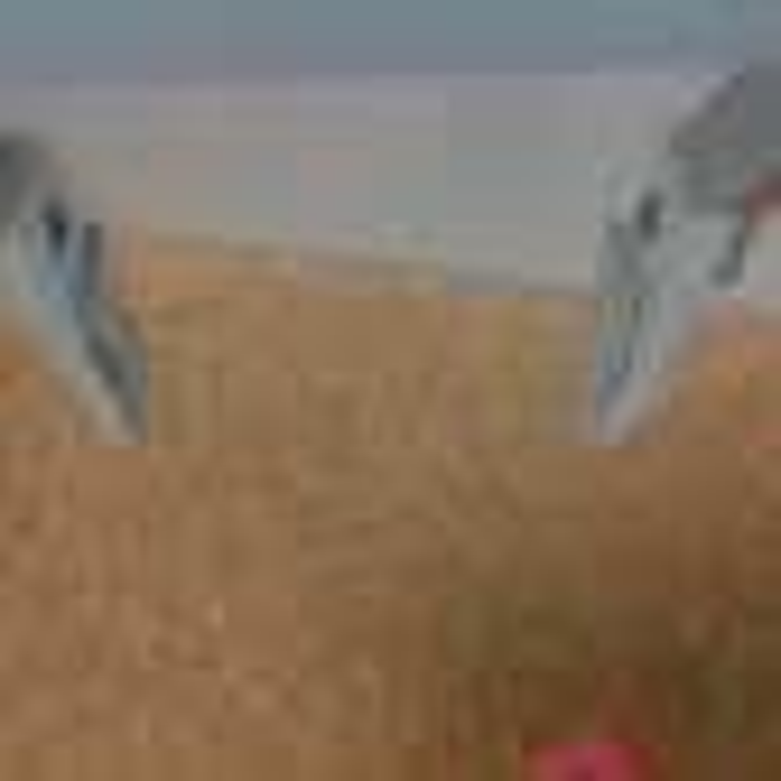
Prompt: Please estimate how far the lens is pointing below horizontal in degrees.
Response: 59

